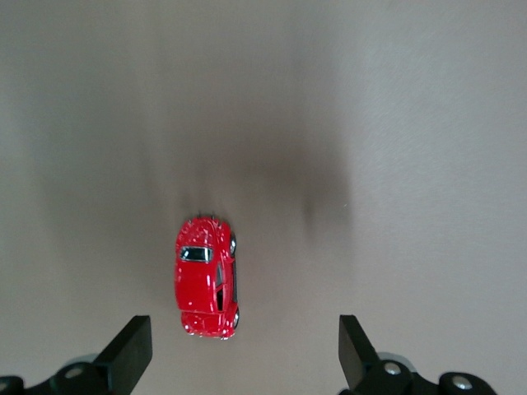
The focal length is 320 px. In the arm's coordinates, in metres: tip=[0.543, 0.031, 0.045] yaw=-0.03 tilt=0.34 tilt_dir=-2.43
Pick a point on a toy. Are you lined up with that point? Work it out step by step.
Toy: pixel (207, 288)
Going straight down, the gripper lands at: (270, 269)
Gap right in the picture ≈ -0.031 m
Gap up in the picture ≈ 0.001 m
Picture right, in the arm's axes = (cos(yaw), sin(yaw)) = (cos(-0.03), sin(-0.03)) = (1.000, -0.030)
Picture up, in the arm's axes = (-sin(yaw), cos(yaw)) = (0.030, 1.000)
Move = gap right * picture right + gap up * picture up = -0.031 * (1.000, -0.030) + 0.001 * (0.030, 1.000) = (-0.031, 0.002) m
Goal = tip + move = (0.543, 0.031) + (-0.031, 0.002) = (0.512, 0.033) m
Distance to move = sqrt((-0.031)^2 + 0.002^2) = 0.031 m
Lined up (within 0.02 m)? 0.031 >= 0.02, so no
